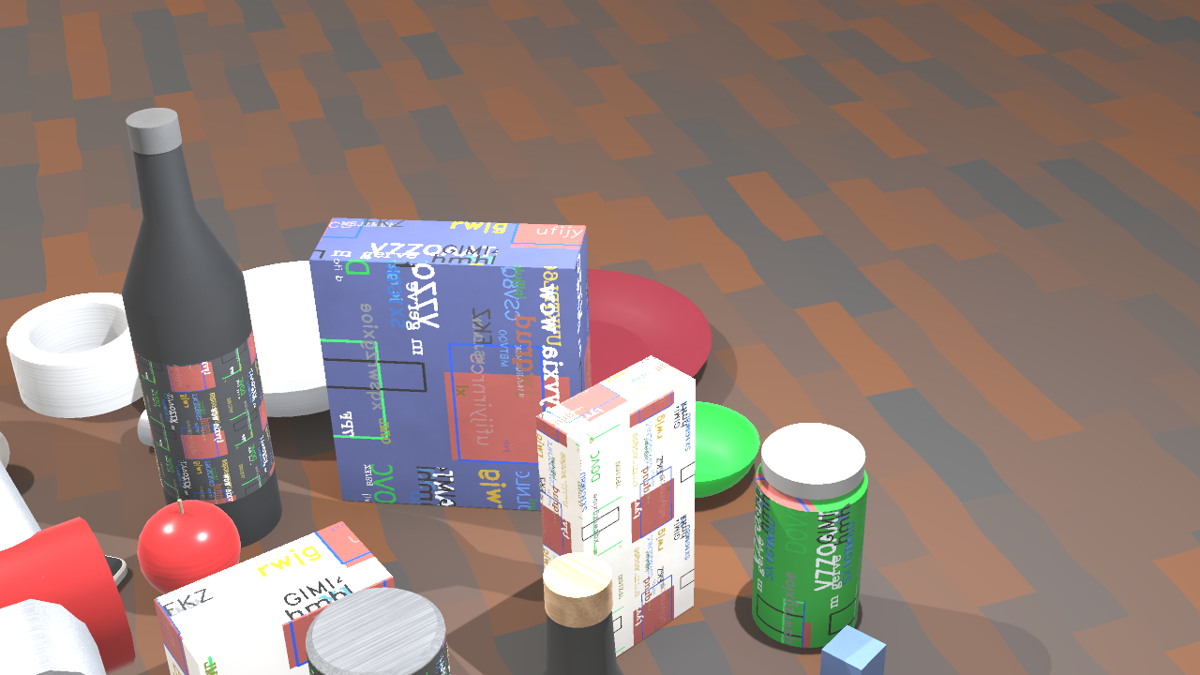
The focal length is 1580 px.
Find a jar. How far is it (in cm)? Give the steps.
Location: (808, 533)
Endpoints: (806, 647), (813, 423)
Apparent size = sqrt((813 - 806)**2 + (647 - 423)**2) = 224 px
Actual size ~ 13.8 cm
Distance = focal length * actual size / apparent size = 1580 * 13.8 / 224 = 97.3 cm
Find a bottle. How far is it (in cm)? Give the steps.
Location: (195, 344)
Endpoints: (147, 108), (228, 516)
Apparent size = sqrt((228 - 147)**2 + (516 - 108)**2) = 416 px
Actual size ~ 27.8 cm
Distance = focal length * actual size / apparent size = 1580 * 27.8 / 416 = 105.6 cm
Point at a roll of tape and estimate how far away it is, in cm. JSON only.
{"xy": [77, 373], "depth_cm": 119.1}
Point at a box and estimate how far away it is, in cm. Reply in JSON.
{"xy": [625, 489], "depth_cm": 91.3}
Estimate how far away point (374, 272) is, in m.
1.01
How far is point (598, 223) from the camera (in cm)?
146.1
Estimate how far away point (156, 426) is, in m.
1.03
